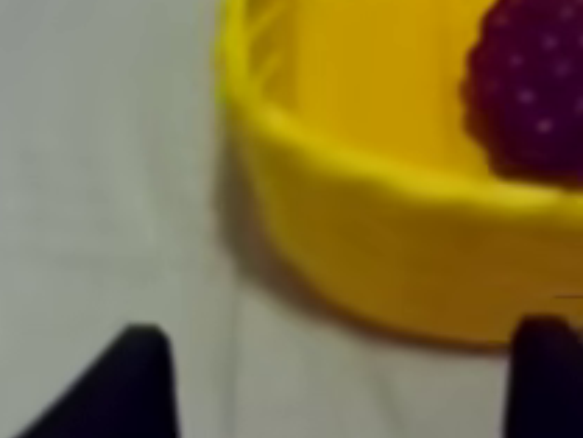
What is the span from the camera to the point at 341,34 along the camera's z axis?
1.394ft

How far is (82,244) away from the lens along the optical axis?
373mm

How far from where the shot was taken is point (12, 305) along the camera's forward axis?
359 millimetres

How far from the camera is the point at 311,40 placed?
42.0cm

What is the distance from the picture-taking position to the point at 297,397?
0.35 m

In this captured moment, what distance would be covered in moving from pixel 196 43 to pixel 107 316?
0.12m

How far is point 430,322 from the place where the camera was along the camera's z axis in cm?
33.7

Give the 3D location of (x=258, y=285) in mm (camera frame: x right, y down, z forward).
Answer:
(-11, 23, 368)

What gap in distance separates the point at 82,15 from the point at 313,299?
156mm

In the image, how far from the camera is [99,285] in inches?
14.36

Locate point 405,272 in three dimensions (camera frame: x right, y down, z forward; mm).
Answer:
(32, 15, 306)

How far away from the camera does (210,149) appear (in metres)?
0.40

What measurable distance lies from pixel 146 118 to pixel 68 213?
0.163ft

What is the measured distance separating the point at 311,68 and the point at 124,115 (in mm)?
74

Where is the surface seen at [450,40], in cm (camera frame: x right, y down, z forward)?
(6.4, -7.2, 43.1)

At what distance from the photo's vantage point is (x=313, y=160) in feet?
0.87
